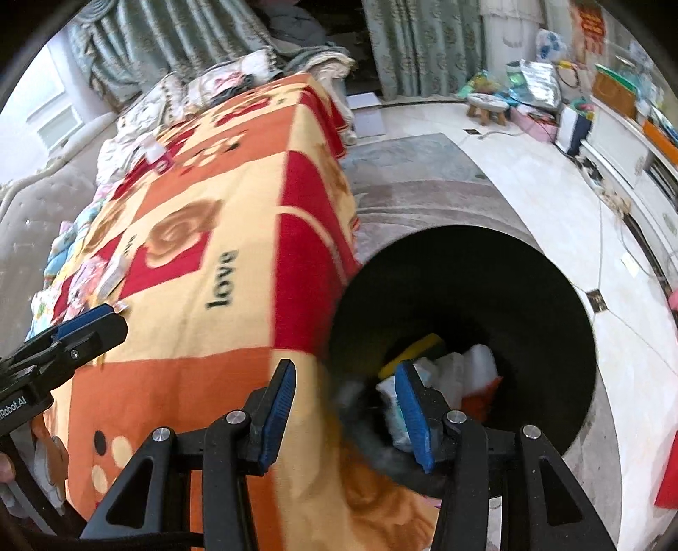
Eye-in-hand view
the surface at column 512, row 180 camera range	34 inches
the surface at column 434, row 302 camera range	11 inches
the surface at column 199, row 139 camera range	19 inches
the surface at column 507, row 383 camera range	10 inches
the surface at column 204, row 375 camera range	6 inches
the surface at column 133, row 423 camera range	6 inches
